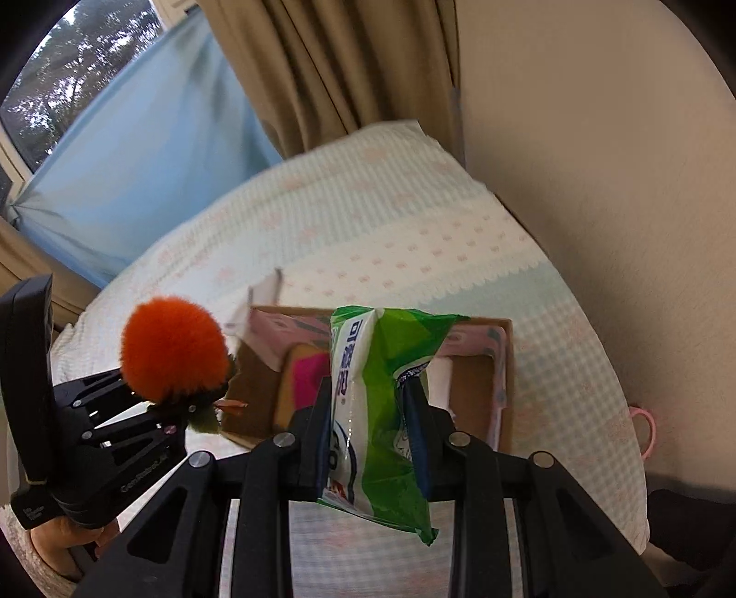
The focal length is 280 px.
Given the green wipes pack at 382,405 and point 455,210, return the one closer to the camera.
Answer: The green wipes pack at 382,405
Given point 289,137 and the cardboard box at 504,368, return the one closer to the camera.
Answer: The cardboard box at 504,368
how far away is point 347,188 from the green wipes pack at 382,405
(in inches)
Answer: 21.8 inches
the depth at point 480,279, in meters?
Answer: 0.385 meters
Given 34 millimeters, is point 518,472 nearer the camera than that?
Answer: No
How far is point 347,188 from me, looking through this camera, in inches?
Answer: 21.9 inches
